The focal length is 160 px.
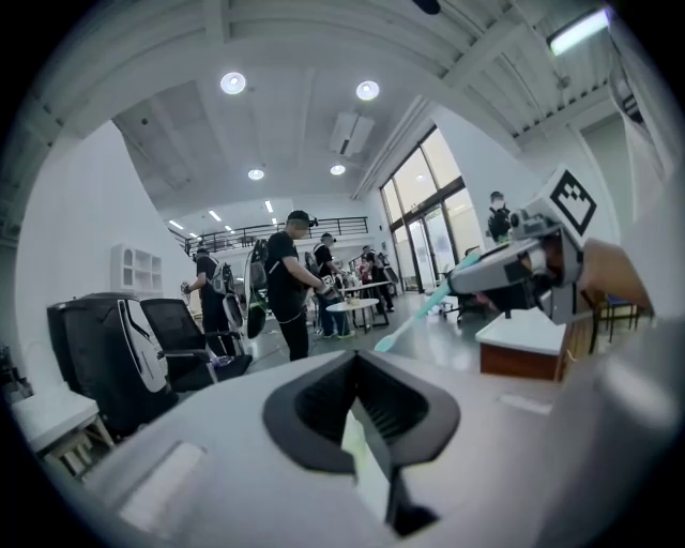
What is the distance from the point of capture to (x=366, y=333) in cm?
246.4

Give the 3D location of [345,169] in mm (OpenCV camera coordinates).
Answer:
(-130, -3900, 5548)

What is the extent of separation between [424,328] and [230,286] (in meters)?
2.779

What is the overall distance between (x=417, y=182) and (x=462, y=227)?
1984 mm

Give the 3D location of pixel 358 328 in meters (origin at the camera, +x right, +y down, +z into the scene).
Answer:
(0.169, 1.005, 2.788)

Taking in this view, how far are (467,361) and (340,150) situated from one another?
5459 millimetres

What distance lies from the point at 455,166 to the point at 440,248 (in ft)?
7.127

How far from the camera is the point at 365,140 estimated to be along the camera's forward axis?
4.194 m

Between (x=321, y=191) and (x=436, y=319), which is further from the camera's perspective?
(x=321, y=191)

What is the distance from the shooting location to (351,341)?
221.6 centimetres

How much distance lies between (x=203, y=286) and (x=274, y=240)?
53.04 inches

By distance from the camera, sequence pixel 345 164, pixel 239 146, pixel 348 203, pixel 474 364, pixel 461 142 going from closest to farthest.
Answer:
pixel 474 364, pixel 461 142, pixel 239 146, pixel 345 164, pixel 348 203

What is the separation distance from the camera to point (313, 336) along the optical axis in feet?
9.036

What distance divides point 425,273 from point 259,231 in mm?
6003

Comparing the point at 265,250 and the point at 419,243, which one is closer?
the point at 265,250

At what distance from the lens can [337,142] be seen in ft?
13.741

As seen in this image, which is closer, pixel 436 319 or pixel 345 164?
pixel 436 319

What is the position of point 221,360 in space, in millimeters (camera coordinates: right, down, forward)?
(-924, 642, 905)

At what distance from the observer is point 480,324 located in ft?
5.752

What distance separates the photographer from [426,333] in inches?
78.49

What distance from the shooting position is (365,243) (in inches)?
242.48

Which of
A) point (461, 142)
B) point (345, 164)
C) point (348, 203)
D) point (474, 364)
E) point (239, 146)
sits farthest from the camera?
point (348, 203)

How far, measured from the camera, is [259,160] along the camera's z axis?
169.38 inches
